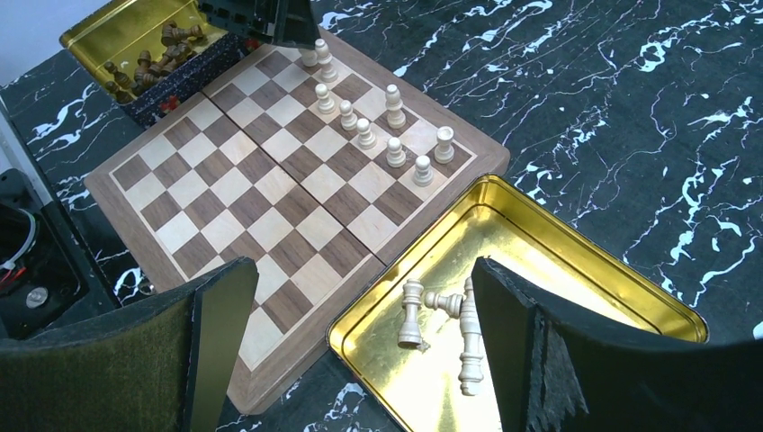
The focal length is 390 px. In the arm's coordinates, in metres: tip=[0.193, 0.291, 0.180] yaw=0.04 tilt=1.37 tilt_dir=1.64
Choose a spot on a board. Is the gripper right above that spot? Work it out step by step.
Board: pixel (247, 180)
Spot straight below the gripper: (402, 340)
Gap right in the image ≈ -0.131 m
Gap up in the image ≈ 0.141 m
Image right, in the arm's axes = (cos(yaw), sin(yaw)) = (cos(0.04), sin(0.04)) = (0.999, 0.040)
Image up, in the arm's axes = (-sin(yaw), cos(yaw)) = (-0.040, 0.999)
Move = gap right × image right + gap up × image up = -0.131 × (0.999, 0.040) + 0.141 × (-0.040, 0.999) = (-0.137, 0.136) m
Goal = tip + move = (0.193, 0.291) + (-0.137, 0.136) = (0.056, 0.427) m
Length of the move = √((-0.137)² + 0.136²) = 0.193 m
Lined up (within 0.02 m)? 0.193 ≥ 0.02, so no
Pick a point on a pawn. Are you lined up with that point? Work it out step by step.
Pawn: pixel (422, 173)
Spot straight below the gripper: (402, 340)
Gap right in the image ≈ 0.023 m
Gap up in the image ≈ 0.124 m
Image right, in the arm's axes = (cos(yaw), sin(yaw)) = (cos(0.04), sin(0.04)) = (0.999, 0.040)
Image up, in the arm's axes = (-sin(yaw), cos(yaw)) = (-0.040, 0.999)
Move = gap right × image right + gap up × image up = 0.023 × (0.999, 0.040) + 0.124 × (-0.040, 0.999) = (0.018, 0.125) m
Goal = tip + move = (0.193, 0.291) + (0.018, 0.125) = (0.211, 0.416) m
Length of the move = √(0.018² + 0.125²) = 0.126 m
Lined up (within 0.02 m)? 0.126 ≥ 0.02, so no
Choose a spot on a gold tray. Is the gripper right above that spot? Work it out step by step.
Gold tray: pixel (494, 225)
Spot straight below the gripper: (402, 340)
Gap right in the image ≈ 0.078 m
Gap up in the image ≈ 0.091 m
Image right, in the arm's axes = (cos(yaw), sin(yaw)) = (cos(0.04), sin(0.04)) = (0.999, 0.040)
Image up, in the arm's axes = (-sin(yaw), cos(yaw)) = (-0.040, 0.999)
Move = gap right × image right + gap up × image up = 0.078 × (0.999, 0.040) + 0.091 × (-0.040, 0.999) = (0.074, 0.094) m
Goal = tip + move = (0.193, 0.291) + (0.074, 0.094) = (0.267, 0.385) m
Length of the move = √(0.074² + 0.094²) = 0.120 m
Lined up (within 0.02 m)? 0.120 ≥ 0.02, so no
